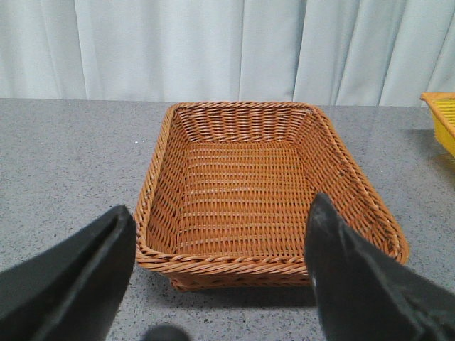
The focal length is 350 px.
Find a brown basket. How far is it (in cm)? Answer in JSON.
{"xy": [237, 172], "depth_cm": 49.6}
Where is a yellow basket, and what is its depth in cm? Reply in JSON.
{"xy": [441, 102], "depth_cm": 58.6}
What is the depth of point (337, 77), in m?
0.717
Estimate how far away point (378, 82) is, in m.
0.745
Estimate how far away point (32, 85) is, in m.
0.706
